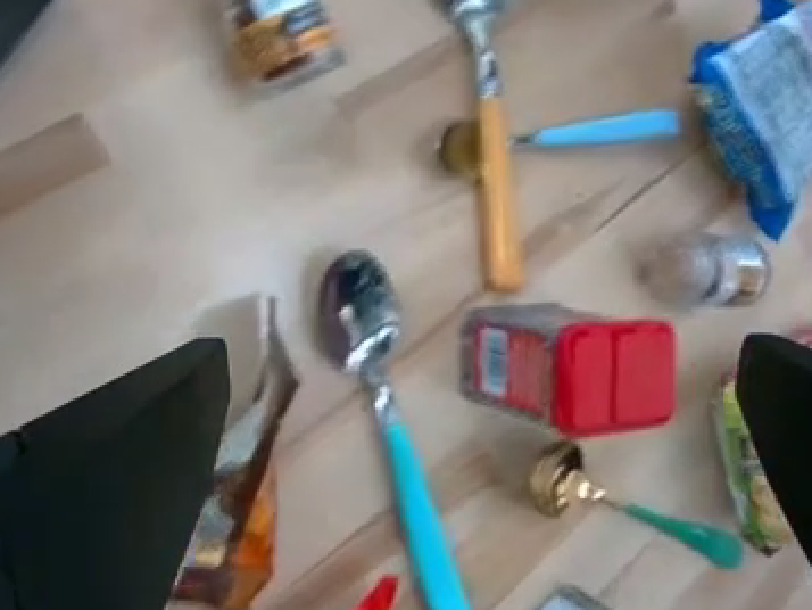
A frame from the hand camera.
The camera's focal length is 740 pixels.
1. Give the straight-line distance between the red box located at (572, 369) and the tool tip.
19.8 centimetres
